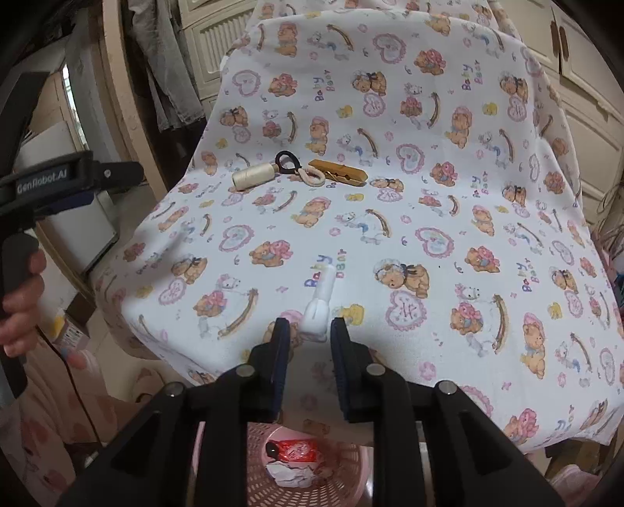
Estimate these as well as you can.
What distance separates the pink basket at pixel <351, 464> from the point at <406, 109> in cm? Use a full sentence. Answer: The distance separating the pink basket at pixel <351, 464> and the point at <406, 109> is roughly 46.1 cm.
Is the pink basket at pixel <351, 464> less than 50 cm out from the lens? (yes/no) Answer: Yes.
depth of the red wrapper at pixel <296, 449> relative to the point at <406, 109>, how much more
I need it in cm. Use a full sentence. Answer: Relative to the point at <406, 109>, the red wrapper at pixel <296, 449> is further back by 18.3 cm.
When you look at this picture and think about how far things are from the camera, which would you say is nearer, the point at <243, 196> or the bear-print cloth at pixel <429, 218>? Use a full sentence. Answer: From the camera's viewpoint, the closer of the point at <243, 196> and the bear-print cloth at pixel <429, 218> is the bear-print cloth at pixel <429, 218>.
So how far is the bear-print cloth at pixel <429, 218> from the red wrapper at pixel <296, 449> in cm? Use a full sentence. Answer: The bear-print cloth at pixel <429, 218> and the red wrapper at pixel <296, 449> sit about 48.2 cm from each other.
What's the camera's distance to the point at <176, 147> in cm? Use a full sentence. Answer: In camera coordinates, the point at <176, 147> has a depth of 70.8 cm.
